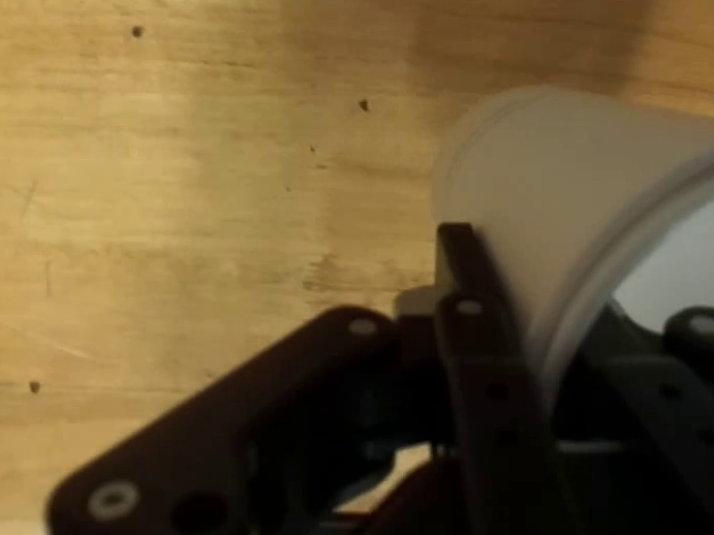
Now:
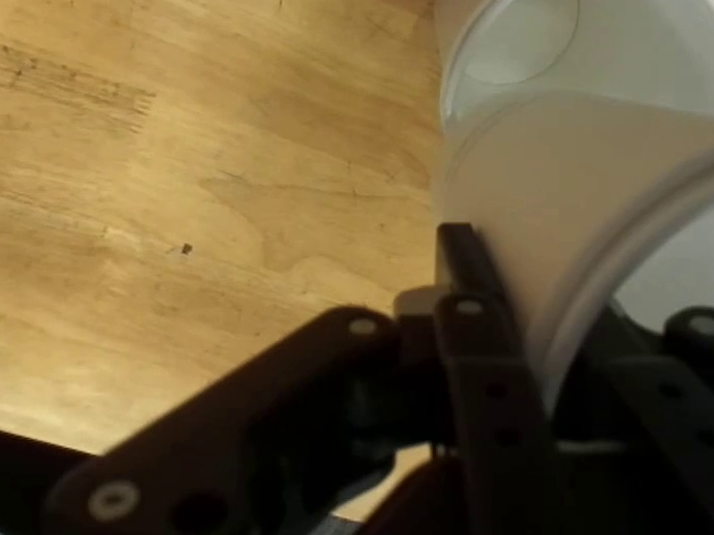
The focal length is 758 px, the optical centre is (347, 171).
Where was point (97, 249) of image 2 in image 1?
hidden
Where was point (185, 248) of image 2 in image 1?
hidden
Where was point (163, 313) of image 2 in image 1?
hidden
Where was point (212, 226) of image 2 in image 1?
hidden
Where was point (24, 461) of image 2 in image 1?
out of view
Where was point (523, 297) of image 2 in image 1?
on the gripper
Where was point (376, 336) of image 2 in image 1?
on the gripper
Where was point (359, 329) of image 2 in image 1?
on the gripper
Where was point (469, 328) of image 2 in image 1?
on the gripper
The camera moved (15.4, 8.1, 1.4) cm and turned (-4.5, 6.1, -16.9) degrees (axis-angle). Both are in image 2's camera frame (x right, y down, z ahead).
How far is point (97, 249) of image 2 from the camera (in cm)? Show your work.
In image 1: hidden, so can't triangulate
Depth ≈ 37.6 cm
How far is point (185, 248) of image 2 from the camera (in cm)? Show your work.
In image 1: hidden, so can't triangulate
Depth ≈ 37.9 cm
